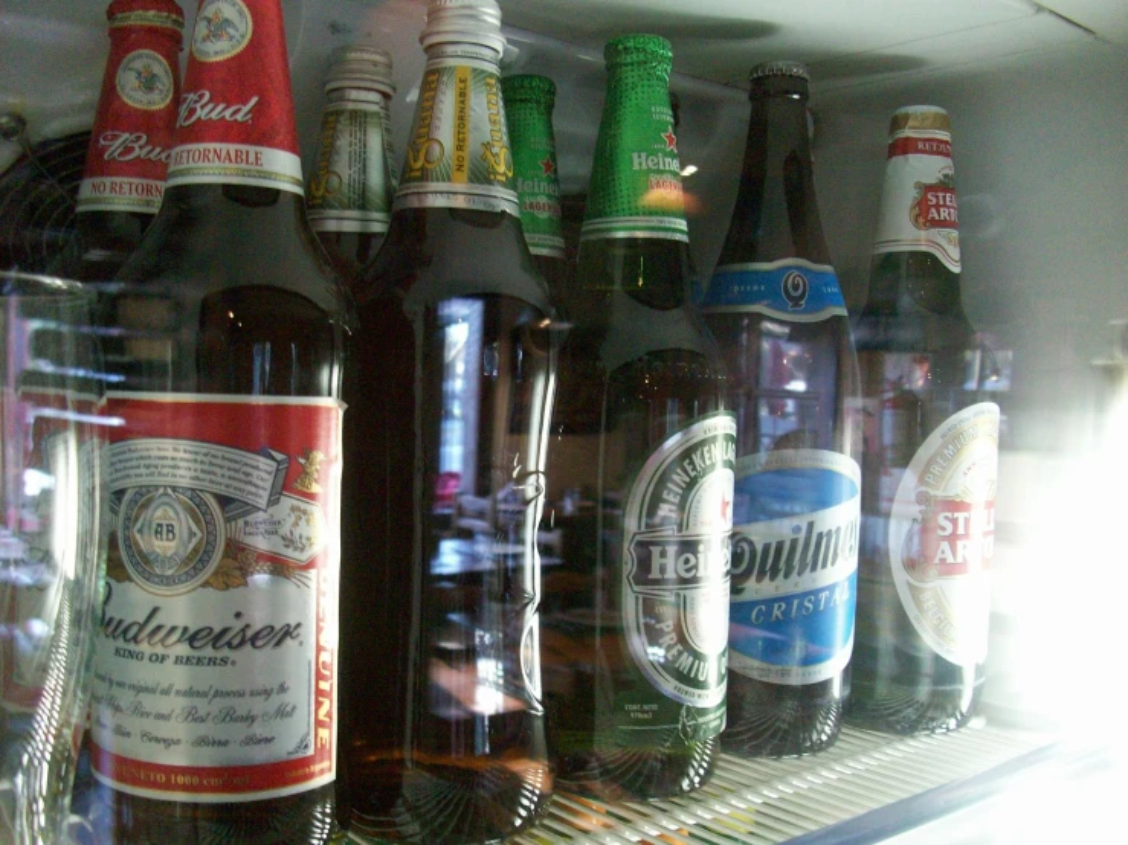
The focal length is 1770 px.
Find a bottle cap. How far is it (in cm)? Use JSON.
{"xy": [360, 69], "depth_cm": 74.0}
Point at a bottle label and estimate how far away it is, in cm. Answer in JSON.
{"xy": [220, 598], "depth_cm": 61.6}
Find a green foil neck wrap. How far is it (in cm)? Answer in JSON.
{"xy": [637, 148], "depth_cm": 75.9}
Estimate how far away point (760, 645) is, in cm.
78.2
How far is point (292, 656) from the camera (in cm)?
63.0
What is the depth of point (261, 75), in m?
0.653
